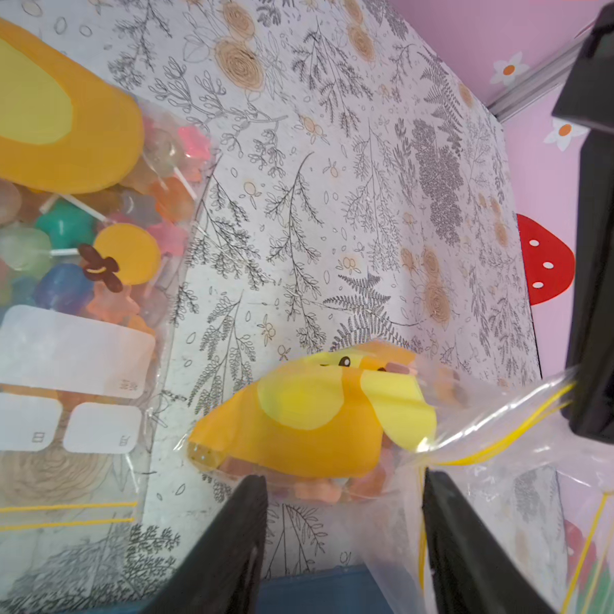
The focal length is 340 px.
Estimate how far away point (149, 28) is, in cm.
22.1
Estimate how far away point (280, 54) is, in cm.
29.5
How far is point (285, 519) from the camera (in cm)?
20.5
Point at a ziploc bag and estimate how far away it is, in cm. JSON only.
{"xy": [29, 190], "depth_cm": 14.4}
